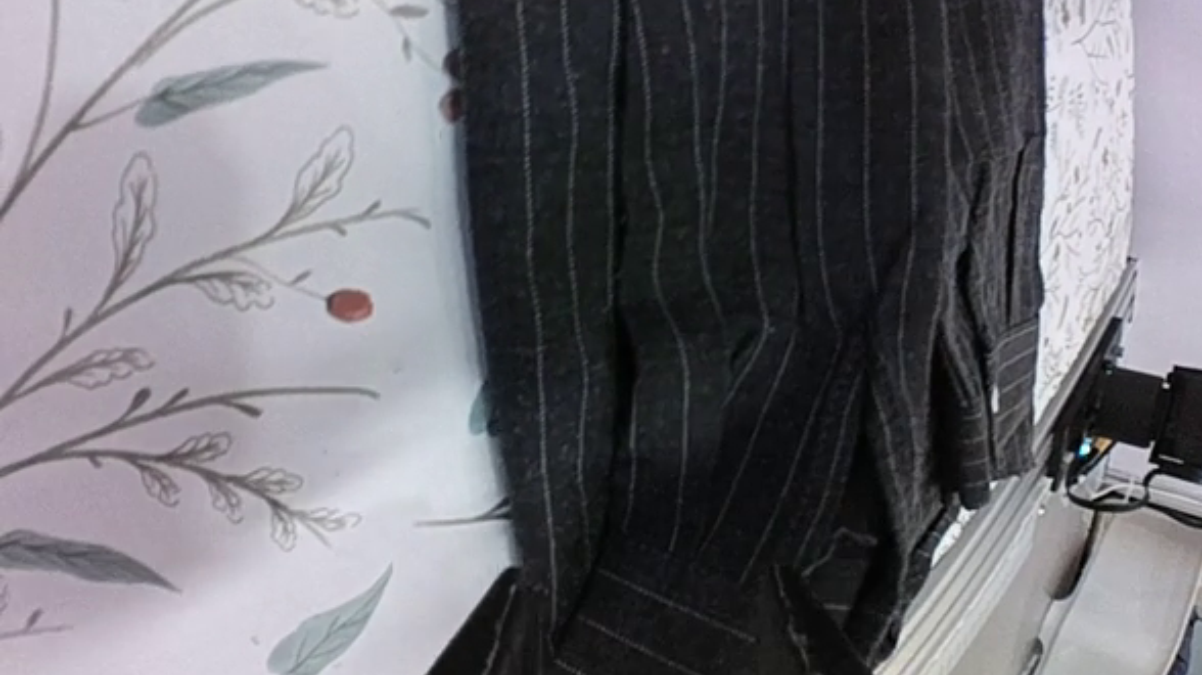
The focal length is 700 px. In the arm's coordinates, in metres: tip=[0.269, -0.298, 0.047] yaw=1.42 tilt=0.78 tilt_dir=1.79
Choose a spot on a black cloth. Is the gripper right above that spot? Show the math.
Black cloth: at (751, 33)
Spot straight below the gripper: (508, 496)
Error right in the picture ≈ 0.065 m
Error up in the picture ≈ 0.087 m
Picture right, in the arm's axes = (cos(yaw), sin(yaw)) = (cos(1.42), sin(1.42)) = (0.150, 0.989)
Picture up, in the arm's axes = (-sin(yaw), cos(yaw)) = (-0.989, 0.150)
Move = error right × picture right + error up × picture up = 0.065 × (0.150, 0.989) + 0.087 × (-0.989, 0.150) = (-0.076, 0.077) m
Goal = tip + move = (0.269, -0.298) + (-0.076, 0.077) = (0.193, -0.221) m
Distance to move = √((-0.076)² + 0.077²) = 0.108 m
Lined up (within 0.02 m)? 0.108 ≥ 0.02, so no
